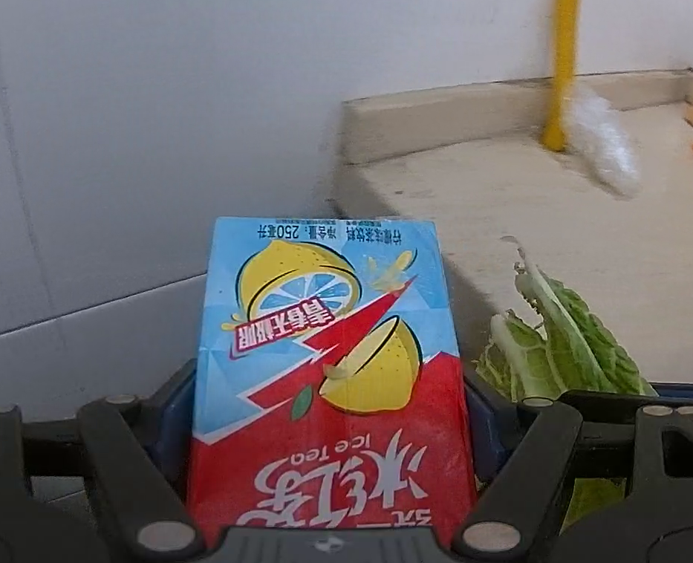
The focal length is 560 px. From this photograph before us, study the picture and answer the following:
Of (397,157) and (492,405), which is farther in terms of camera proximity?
(397,157)

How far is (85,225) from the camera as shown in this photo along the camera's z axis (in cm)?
29.2

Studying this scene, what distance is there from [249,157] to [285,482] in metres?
0.251

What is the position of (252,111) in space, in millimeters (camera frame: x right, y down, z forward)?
(-54, -98, 307)

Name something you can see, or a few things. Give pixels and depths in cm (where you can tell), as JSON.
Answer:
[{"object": "counter", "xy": [584, 219], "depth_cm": 36.0}, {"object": "carton", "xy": [324, 360], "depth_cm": 12.9}, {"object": "clear plastic wad", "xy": [606, 145]}, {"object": "leaf", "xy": [569, 338], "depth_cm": 17.1}, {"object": "white tiled wall", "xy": [101, 63], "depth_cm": 23.5}]

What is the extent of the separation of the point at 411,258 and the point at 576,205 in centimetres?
27.0

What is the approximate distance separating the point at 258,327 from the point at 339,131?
9.75 inches

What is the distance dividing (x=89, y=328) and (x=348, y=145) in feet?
0.699

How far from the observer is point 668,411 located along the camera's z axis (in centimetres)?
9.6

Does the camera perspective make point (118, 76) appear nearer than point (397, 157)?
Yes

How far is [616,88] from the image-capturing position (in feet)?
1.630

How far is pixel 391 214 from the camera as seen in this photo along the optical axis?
0.336 meters

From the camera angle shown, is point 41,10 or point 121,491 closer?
point 121,491

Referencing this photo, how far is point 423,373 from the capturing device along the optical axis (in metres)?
0.129

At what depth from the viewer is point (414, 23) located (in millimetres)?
323

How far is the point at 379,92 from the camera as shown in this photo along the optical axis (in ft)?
1.148

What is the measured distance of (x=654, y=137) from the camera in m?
0.496

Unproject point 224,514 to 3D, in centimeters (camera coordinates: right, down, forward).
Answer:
(-2.5, 4.9, 10.6)
